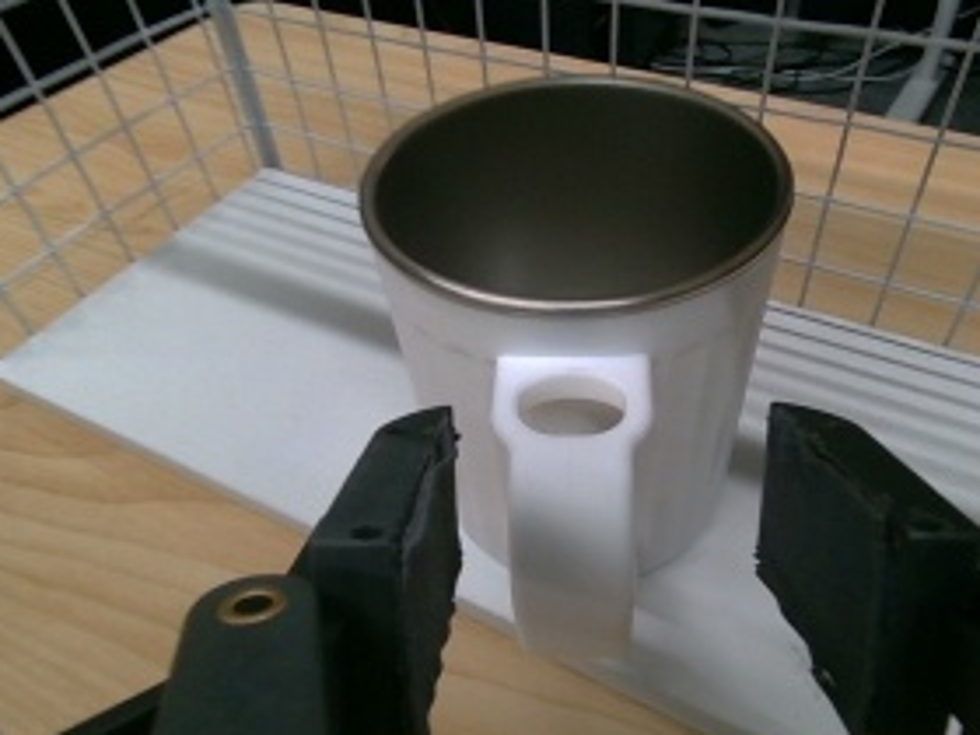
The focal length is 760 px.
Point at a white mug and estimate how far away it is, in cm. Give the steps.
Position in the image: (579, 197)
Edges: (489, 552), (604, 80)
Apparent size = sqrt((604 - 489)^2 + (552 - 80)^2) = 486 px
Actual size: about 12.7 cm
Distance = focal length * actual size / apparent size = 760 * 12.7 / 486 = 19.9 cm
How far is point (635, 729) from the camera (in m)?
0.193
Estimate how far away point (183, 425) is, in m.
0.253
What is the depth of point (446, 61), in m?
0.465
